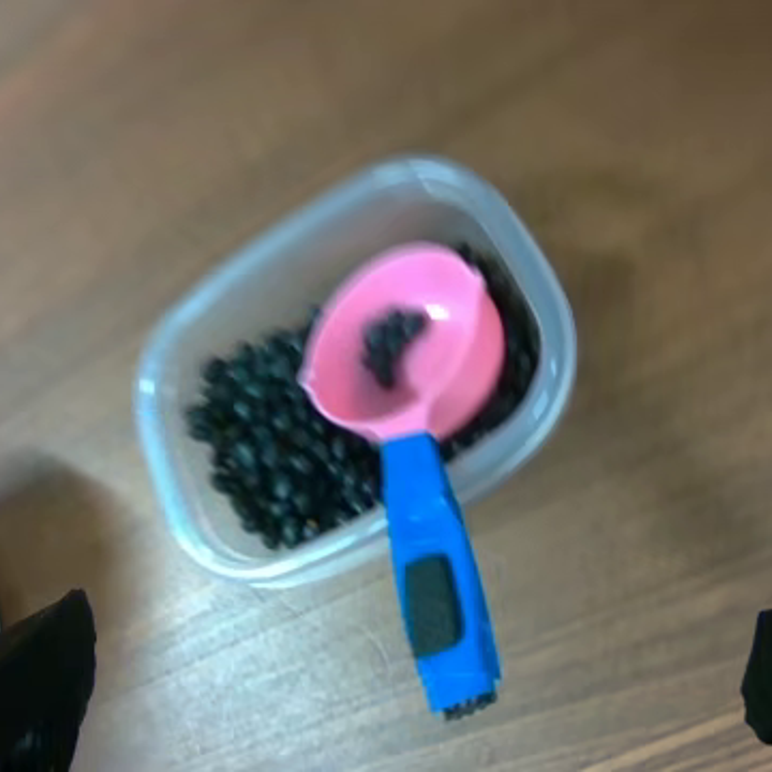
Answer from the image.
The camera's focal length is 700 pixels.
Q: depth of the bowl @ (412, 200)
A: ~25.2 cm
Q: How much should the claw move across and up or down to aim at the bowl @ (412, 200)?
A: 0.8 cm left and 2.7 cm up
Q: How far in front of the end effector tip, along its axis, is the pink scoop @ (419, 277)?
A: ~19.0 cm
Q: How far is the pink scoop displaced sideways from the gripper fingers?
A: 0.6 cm left
